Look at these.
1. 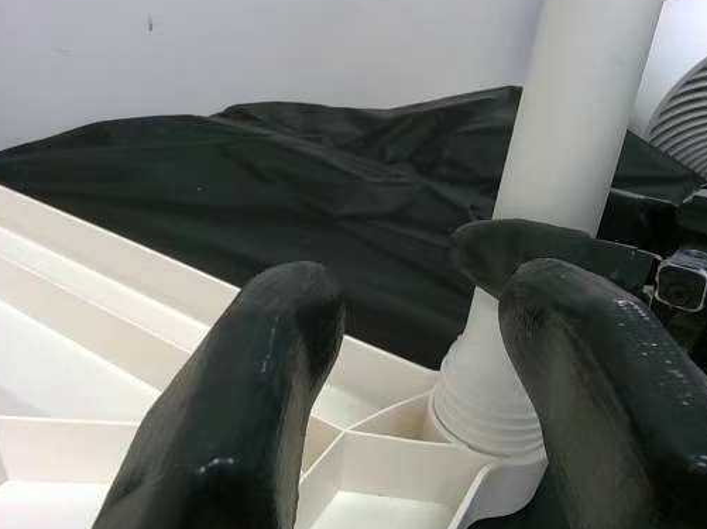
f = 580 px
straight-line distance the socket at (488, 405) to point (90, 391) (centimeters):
18
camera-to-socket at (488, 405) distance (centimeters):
22
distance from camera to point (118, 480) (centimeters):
6
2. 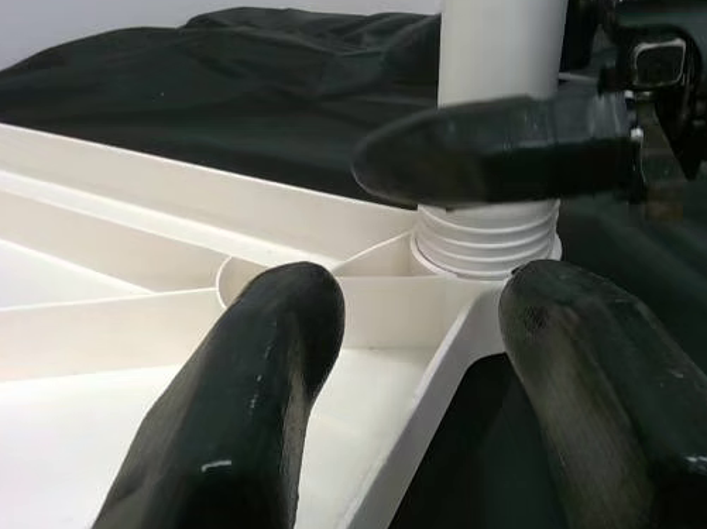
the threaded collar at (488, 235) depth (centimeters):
18
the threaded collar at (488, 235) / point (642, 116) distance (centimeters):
6
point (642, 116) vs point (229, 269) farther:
point (229, 269)
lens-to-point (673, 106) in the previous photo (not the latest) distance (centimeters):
59
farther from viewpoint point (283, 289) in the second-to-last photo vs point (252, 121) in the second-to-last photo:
point (252, 121) in the second-to-last photo
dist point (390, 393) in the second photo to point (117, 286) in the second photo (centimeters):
14
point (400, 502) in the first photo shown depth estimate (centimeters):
22
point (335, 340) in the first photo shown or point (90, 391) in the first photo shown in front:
point (335, 340) in the first photo shown
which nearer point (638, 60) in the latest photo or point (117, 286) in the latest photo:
point (638, 60) in the latest photo
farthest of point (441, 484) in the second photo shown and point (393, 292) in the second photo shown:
point (393, 292) in the second photo shown
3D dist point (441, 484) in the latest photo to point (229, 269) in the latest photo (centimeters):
11
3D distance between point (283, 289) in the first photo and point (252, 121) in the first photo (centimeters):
63
